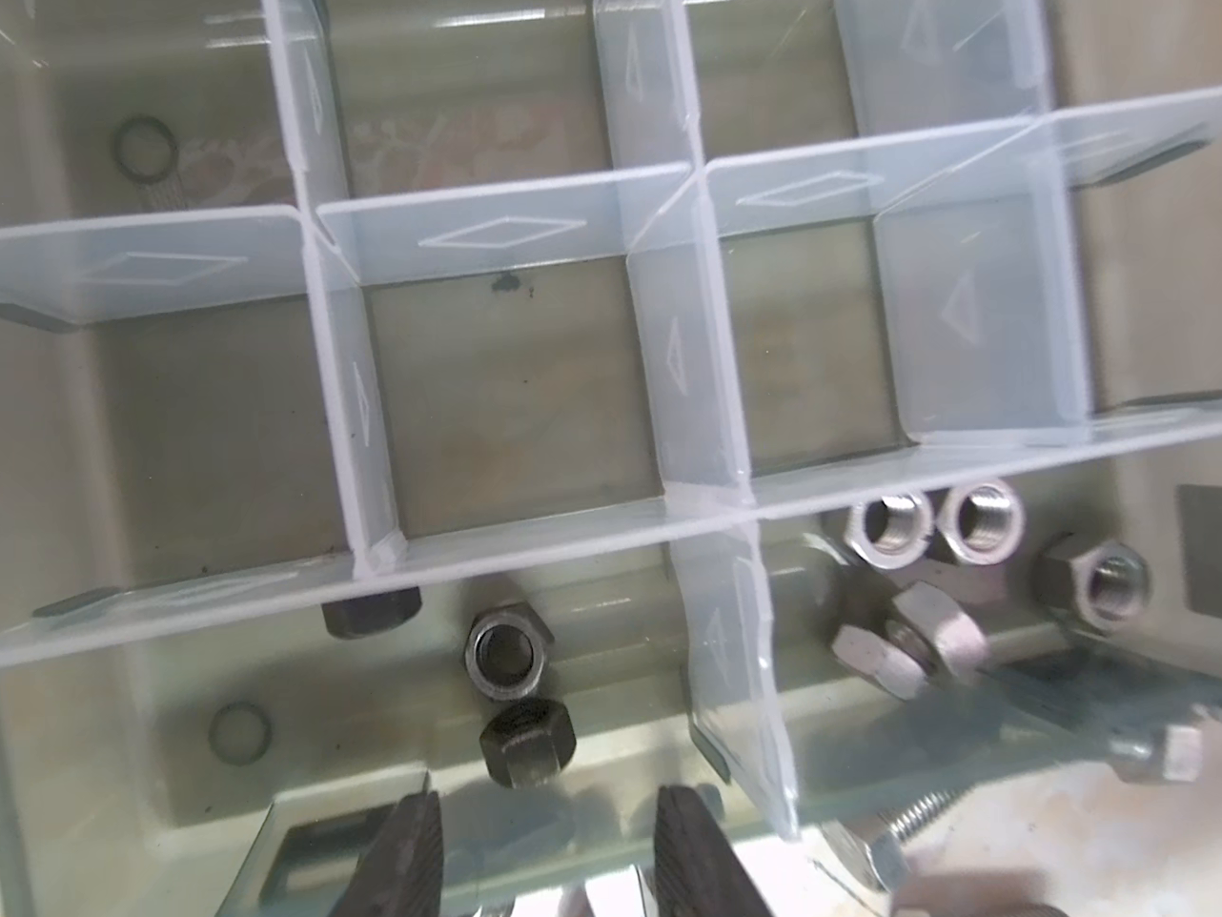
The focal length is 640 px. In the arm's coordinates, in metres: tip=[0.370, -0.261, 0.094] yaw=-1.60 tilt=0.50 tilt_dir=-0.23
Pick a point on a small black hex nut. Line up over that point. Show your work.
Small black hex nut: at (529, 739)
Where the gripper would land: (509, 699)
Gap right in the image ≈ 0.004 m
Gap up in the image ≈ -0.008 m
Image right, in the arm's axes = (cos(yaw), sin(yaw)) = (cos(-1.60), sin(-1.60)) = (-0.029, -1.000)
Image up, in the arm's axes = (-sin(yaw), cos(yaw)) = (1.000, -0.029)
Move = gap right × image right + gap up × image up = 0.004 × (-0.029, -1.000) + (-0.008) × (1.000, -0.029) = (-0.008, -0.004) m
Target = tip + move = (0.370, -0.261) + (-0.008, -0.004) = (0.362, -0.265) m
Distance to move = √((-0.008)² + (-0.004)²) = 0.009 m
Lined up already (within 0.02 m)? 0.009 < 0.02, so yes
